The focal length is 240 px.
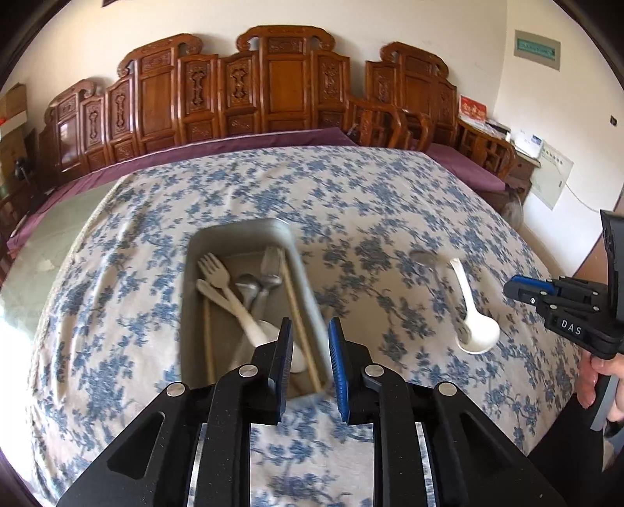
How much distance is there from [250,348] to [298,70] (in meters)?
1.33

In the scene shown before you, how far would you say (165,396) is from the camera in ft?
0.20

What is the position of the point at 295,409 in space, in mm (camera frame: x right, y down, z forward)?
(-15, 128, 186)

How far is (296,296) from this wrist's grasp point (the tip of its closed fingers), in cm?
13.9

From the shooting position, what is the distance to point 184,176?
1.589 ft

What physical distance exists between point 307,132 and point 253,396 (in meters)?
1.25

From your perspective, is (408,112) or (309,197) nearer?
(309,197)

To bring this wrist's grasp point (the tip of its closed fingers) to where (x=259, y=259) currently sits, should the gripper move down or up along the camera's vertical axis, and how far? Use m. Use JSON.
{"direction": "up", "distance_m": 0.042}

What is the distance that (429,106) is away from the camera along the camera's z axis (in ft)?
3.79

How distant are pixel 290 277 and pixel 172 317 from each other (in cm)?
15.1

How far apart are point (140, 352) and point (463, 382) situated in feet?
1.17

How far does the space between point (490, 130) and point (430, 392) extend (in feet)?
6.55

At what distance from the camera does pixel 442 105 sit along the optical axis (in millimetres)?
1154

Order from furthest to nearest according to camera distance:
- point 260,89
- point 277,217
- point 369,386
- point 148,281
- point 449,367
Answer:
1. point 260,89
2. point 277,217
3. point 148,281
4. point 449,367
5. point 369,386

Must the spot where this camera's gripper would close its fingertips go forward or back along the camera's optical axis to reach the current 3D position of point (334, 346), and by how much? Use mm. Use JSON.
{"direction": "back", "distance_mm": 36}

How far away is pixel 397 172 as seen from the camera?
0.55m

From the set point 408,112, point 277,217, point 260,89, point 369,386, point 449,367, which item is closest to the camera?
point 369,386

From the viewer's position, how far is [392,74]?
1.03 m

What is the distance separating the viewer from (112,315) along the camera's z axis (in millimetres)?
227

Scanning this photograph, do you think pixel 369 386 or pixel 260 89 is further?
pixel 260 89

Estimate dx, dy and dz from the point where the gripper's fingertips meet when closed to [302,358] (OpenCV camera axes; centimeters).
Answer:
(-0.9, 5.5, 8.7)

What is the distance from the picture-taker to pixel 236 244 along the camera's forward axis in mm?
297

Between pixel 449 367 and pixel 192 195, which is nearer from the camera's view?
pixel 449 367

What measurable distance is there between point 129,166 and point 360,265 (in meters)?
1.23

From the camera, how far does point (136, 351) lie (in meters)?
0.20

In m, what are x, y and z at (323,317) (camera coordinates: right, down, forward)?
(0.013, 0.057, 0.258)

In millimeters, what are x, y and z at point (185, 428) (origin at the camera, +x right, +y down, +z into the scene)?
(-40, 51, 55)
